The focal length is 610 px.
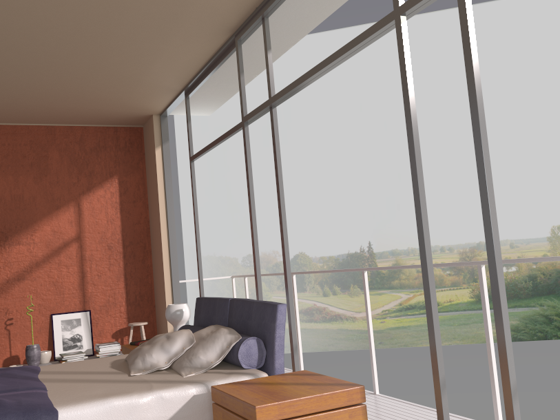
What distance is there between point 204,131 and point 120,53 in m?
20.5

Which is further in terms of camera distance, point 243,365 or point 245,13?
point 245,13

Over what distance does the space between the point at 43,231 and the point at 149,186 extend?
1398 millimetres

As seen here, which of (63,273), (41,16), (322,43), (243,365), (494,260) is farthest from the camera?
(322,43)

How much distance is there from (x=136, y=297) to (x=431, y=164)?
57.2 ft

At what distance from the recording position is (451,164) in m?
23.0

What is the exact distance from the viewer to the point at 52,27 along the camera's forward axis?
188 inches

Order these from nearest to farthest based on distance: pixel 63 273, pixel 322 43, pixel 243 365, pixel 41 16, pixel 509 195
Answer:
pixel 243 365 → pixel 41 16 → pixel 63 273 → pixel 509 195 → pixel 322 43

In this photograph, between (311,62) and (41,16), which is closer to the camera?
(41,16)

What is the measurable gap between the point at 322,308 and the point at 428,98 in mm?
9079

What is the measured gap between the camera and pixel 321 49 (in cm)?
2463

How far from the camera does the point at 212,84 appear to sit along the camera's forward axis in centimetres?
657

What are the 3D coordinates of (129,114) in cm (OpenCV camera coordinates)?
(-184, -117, 749)

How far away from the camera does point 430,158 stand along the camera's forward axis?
915 inches

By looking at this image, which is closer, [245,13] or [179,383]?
[179,383]

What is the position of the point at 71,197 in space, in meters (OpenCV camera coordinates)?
(-2.59, -0.16, 7.62)

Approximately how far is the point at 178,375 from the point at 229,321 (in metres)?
0.78

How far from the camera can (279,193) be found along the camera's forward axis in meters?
4.62

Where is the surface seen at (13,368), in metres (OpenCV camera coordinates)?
(-1.89, 1.13, 4.34)

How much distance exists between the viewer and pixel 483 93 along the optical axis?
22900mm

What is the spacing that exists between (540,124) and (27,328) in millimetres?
20101

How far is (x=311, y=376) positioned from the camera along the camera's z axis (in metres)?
3.23

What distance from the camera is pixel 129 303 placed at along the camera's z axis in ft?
25.5
